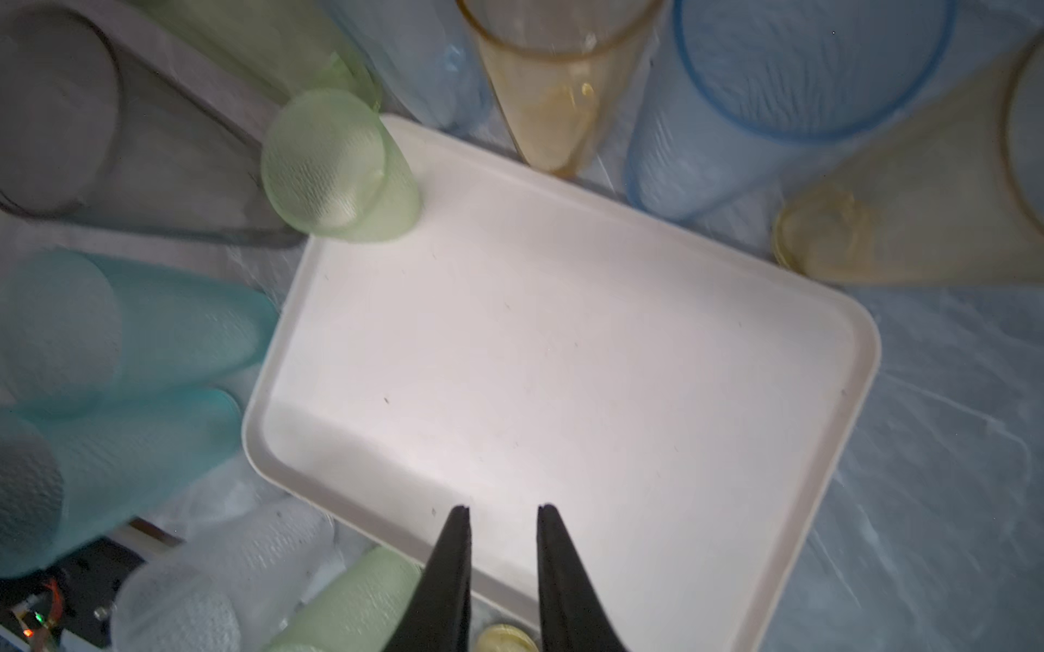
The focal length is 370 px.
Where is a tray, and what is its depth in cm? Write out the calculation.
Location: (545, 351)
Endpoints: (289, 297), (814, 511)
Size in pixels = √((814 - 289)² + (511 - 297)²) = 567 px
Actual size ≈ 38.3 cm
Distance from the camera = focal length · actual size / size in pixels = 370 · 38.3 / 567 = 25.0 cm
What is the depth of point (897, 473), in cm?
23.5
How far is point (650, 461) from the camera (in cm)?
25.1
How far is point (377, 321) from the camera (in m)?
0.276
